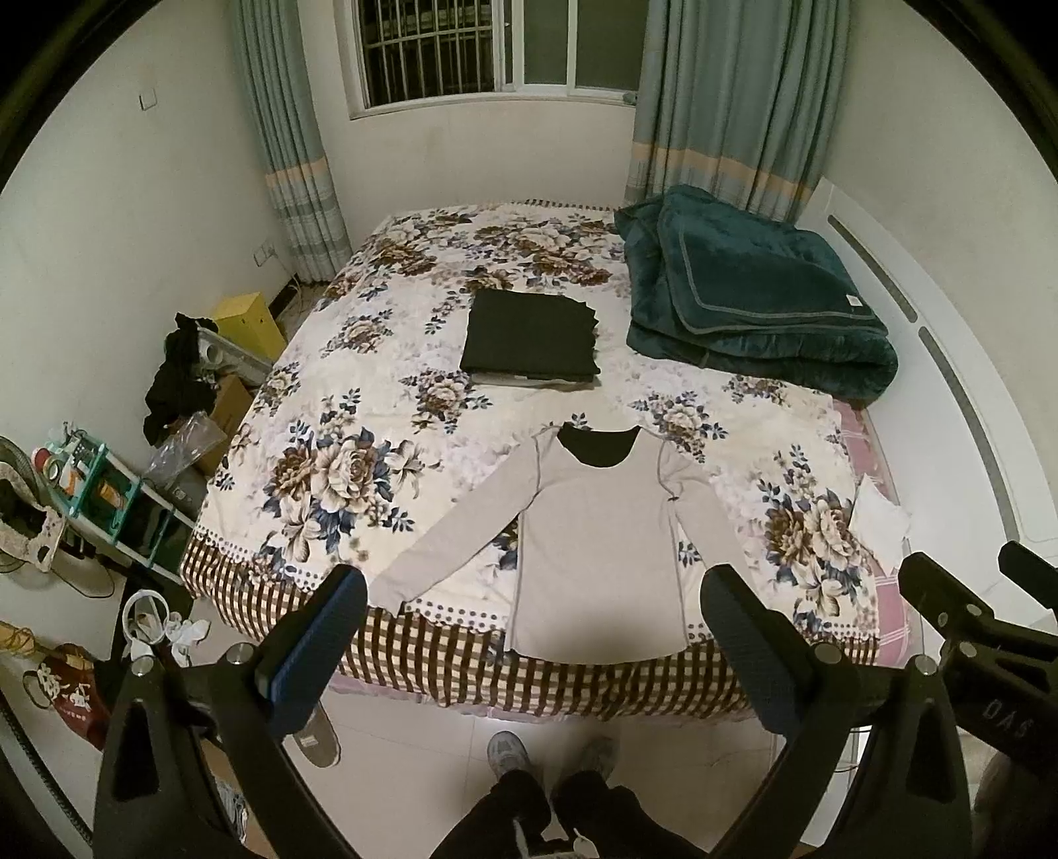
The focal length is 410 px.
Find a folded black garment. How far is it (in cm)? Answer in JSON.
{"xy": [529, 337], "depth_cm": 94.2}
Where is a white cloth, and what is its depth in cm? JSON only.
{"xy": [877, 515], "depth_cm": 71.0}
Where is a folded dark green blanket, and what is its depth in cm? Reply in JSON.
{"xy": [755, 310], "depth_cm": 87.2}
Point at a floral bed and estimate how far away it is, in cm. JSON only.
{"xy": [371, 423], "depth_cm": 83.6}
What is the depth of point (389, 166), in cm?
161.1
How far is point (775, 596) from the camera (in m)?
0.626
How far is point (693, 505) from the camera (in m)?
0.729
